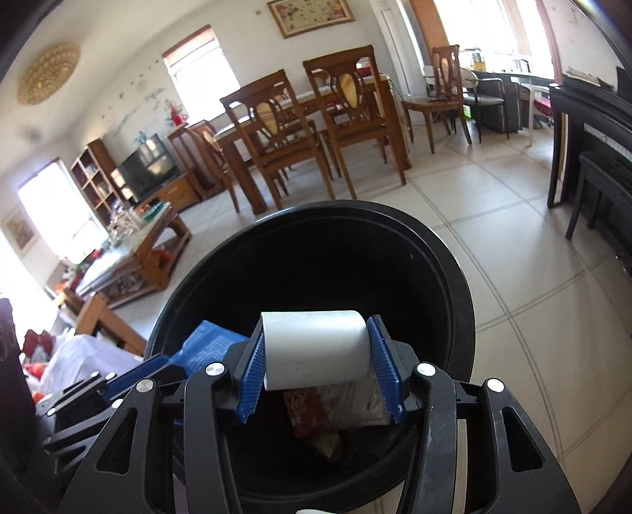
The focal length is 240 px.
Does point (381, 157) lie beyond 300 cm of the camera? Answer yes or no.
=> No
